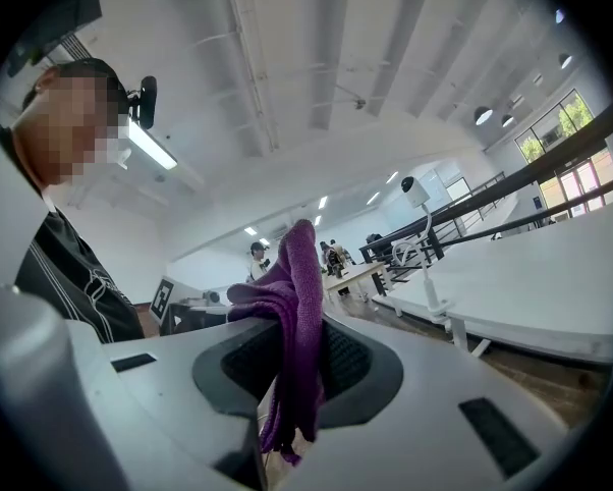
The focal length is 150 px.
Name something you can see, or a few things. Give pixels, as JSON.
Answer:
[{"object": "cloth", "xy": [300, 319]}]

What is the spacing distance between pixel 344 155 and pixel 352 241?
4015 mm

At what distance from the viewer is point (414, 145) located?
3189mm

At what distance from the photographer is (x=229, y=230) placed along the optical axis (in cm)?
274.4

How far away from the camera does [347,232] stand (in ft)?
21.109

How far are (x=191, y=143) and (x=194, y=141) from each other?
0.064 meters

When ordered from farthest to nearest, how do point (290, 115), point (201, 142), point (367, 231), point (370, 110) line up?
point (367, 231)
point (370, 110)
point (290, 115)
point (201, 142)

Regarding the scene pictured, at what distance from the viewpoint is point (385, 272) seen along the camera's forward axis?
1.865m

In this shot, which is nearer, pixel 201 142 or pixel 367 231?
pixel 201 142

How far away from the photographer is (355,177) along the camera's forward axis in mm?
2980

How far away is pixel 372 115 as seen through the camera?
305.8cm

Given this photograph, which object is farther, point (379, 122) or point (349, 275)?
point (379, 122)

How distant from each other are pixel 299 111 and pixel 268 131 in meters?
0.724

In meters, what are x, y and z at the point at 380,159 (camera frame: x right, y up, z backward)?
(1.720, 1.971, -3.080)

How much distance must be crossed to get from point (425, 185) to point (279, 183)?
5927mm

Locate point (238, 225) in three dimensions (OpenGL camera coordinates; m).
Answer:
(-1.290, 0.374, -2.763)

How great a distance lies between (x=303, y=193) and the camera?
9.444ft

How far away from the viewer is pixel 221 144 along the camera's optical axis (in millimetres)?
2210
